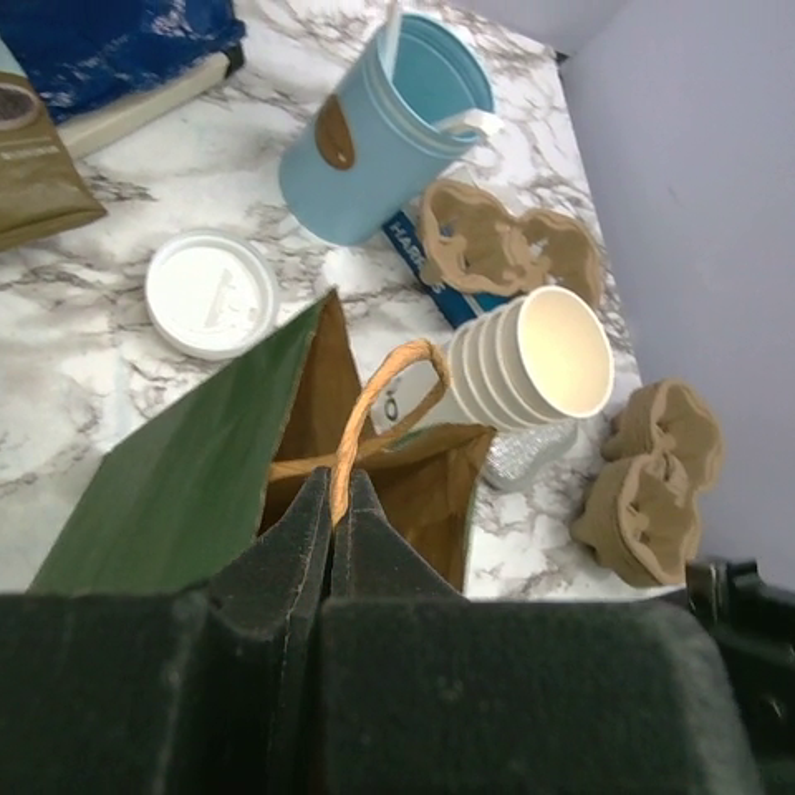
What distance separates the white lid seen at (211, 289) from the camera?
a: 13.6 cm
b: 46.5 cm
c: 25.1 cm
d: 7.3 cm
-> b
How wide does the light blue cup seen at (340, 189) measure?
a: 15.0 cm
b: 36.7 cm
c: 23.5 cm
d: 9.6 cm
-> d
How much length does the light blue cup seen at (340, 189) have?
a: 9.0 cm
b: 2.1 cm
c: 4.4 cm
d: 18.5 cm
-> d
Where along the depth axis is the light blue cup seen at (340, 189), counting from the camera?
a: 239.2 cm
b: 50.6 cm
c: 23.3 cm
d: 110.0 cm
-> b
